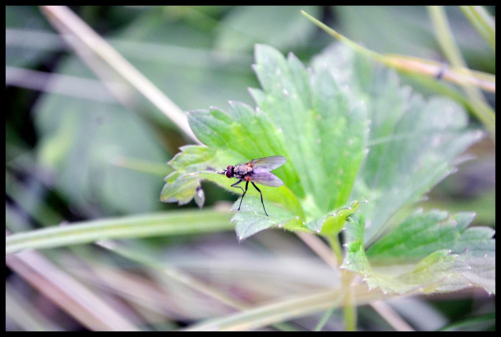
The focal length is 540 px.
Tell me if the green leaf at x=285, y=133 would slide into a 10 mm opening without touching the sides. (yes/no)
No.
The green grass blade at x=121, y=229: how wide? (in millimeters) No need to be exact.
roughly 3 mm
